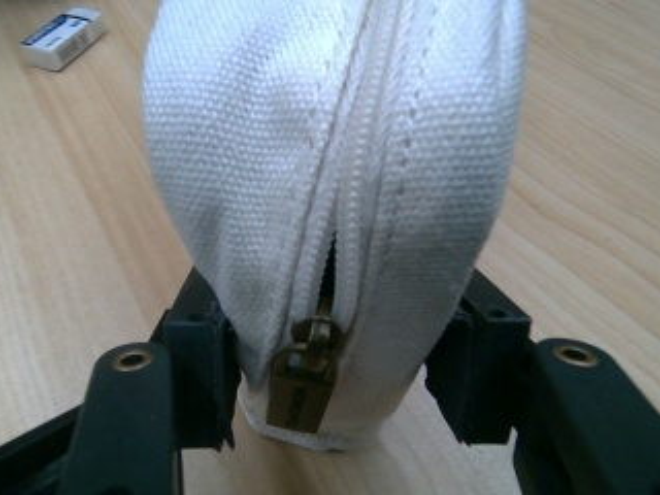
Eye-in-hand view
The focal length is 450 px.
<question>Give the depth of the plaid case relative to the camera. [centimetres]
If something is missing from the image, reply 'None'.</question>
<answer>None</answer>
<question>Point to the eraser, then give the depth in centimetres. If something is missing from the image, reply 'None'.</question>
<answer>[62, 38], 20 cm</answer>
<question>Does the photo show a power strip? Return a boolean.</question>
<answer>False</answer>
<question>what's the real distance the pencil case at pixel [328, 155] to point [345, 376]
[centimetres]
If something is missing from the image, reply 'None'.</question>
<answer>4 cm</answer>
